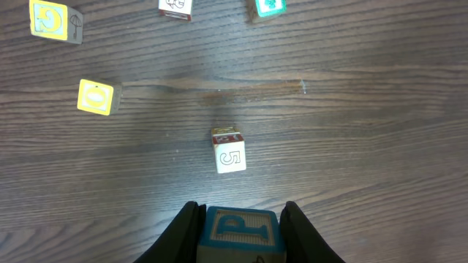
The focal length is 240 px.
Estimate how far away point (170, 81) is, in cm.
26.3
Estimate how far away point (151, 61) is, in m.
0.255
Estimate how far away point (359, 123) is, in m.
0.311
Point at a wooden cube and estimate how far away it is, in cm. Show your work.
Location: (99, 95)
Edge pixels: (96, 113), (101, 82)
Size in pixels = √((101 - 96)² + (113 - 82)²) = 31 px
Real size ≈ 3.1 cm
Depth = focal length × real size / size in pixels = 240 × 3.1 / 31 = 24.0 cm
